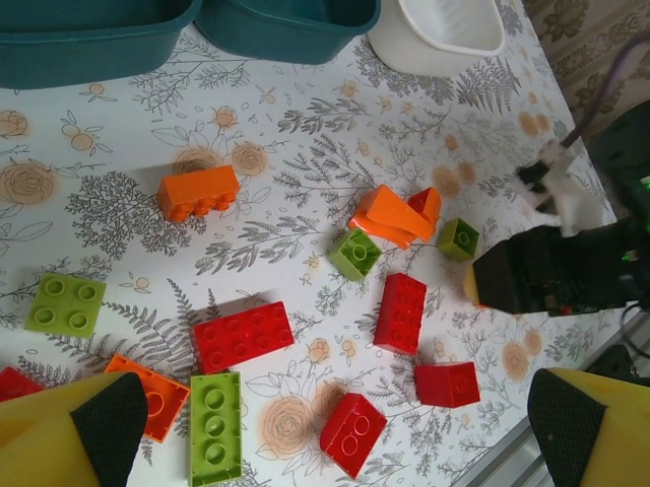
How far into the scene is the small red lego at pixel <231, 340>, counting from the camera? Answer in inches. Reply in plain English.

The z-distance from the camera to the small red lego at pixel <231, 340> is 10.1 in.

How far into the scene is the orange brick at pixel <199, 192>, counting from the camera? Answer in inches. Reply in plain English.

The z-distance from the camera to the orange brick at pixel <199, 192> is 10.1 in.

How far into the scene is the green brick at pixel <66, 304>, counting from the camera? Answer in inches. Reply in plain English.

The z-distance from the camera to the green brick at pixel <66, 304> is 8.5 in.

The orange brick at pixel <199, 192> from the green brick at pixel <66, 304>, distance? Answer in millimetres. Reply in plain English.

Measured in 3D, the distance from the orange brick at pixel <199, 192> to the green brick at pixel <66, 304> is 100 mm.

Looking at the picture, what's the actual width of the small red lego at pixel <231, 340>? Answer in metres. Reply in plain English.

The physical width of the small red lego at pixel <231, 340> comes out to 0.030 m.

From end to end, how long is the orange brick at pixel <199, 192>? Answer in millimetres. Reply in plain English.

End to end, the orange brick at pixel <199, 192> spans about 55 mm.

